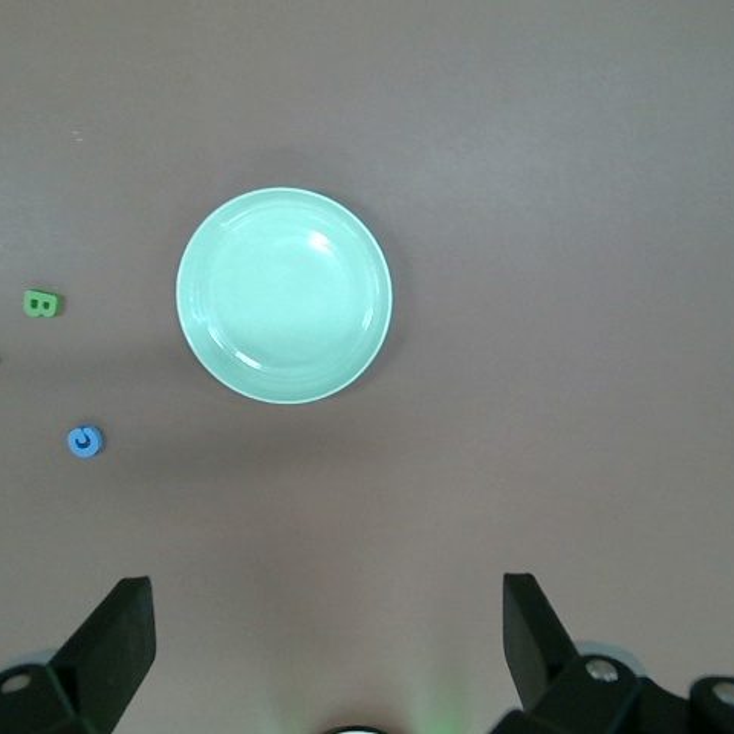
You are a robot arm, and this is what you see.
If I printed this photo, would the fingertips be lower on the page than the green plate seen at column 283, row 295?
yes

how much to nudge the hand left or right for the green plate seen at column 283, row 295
left 65 millimeters

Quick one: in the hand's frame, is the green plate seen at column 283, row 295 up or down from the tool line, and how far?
up 83 millimeters

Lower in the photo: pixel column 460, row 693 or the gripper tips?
pixel column 460, row 693

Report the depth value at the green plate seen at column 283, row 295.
approx. 565 millimeters

